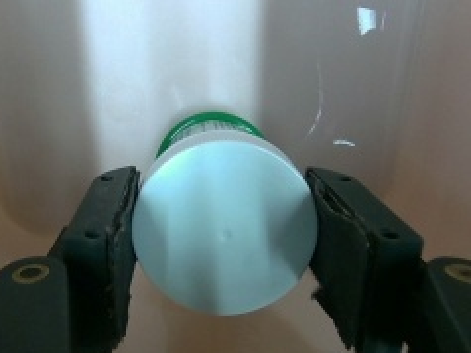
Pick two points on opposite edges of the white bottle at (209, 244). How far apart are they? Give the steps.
Actual size ≈ 3.7 cm
Edge pixels: (172, 299), (276, 148)
Apparent size = √((276 - 172)² + (299 - 148)²) = 183 px
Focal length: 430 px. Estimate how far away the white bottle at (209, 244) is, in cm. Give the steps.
Depth = focal length · actual size / apparent size = 430 · 3.7 / 183 = 8.7 cm
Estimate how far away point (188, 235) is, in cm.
8.1
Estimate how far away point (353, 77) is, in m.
0.139
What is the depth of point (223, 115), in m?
0.142
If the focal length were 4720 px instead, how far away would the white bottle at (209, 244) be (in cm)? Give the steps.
Depth = focal length · actual size / apparent size = 4720 · 3.7 / 183 = 95.4 cm
